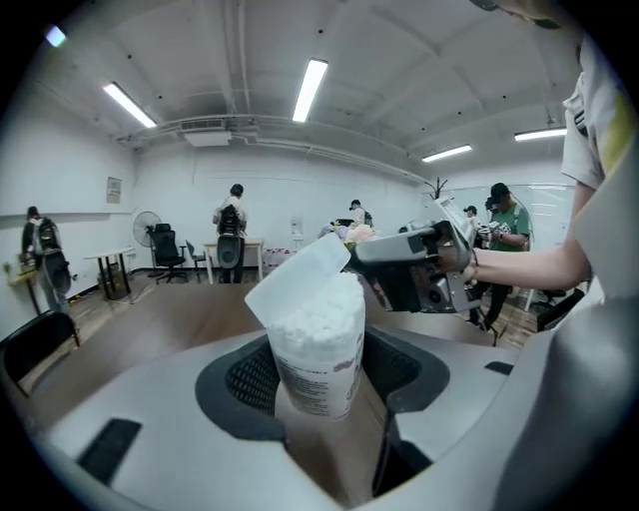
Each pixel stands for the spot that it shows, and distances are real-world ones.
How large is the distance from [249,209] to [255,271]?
4.462 ft

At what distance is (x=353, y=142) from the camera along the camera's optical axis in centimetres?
323.3

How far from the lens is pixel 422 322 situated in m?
0.418

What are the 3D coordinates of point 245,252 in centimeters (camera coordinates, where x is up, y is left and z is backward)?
(3.1, 167.0, -313.1)

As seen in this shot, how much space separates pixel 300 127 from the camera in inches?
104.20

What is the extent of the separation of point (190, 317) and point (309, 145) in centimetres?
329.0

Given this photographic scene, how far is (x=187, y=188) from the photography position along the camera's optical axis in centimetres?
245.4

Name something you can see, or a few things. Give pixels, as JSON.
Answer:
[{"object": "clear swab-filled container", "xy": [322, 349]}, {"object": "white flip lid", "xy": [297, 281]}]

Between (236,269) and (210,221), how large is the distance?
168.0cm

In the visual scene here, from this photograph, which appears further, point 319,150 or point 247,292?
point 319,150

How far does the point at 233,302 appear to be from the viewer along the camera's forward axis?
0.511 metres

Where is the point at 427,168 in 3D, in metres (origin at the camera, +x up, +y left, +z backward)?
(2.676, -3.349, -3.777)

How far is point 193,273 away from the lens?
255.0cm

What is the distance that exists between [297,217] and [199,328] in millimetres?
3183

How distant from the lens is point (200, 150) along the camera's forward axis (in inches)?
94.27

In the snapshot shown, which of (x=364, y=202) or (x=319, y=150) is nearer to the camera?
(x=319, y=150)

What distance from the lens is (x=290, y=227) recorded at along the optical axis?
130.84 inches

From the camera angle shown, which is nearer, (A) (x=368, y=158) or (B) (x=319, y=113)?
(B) (x=319, y=113)
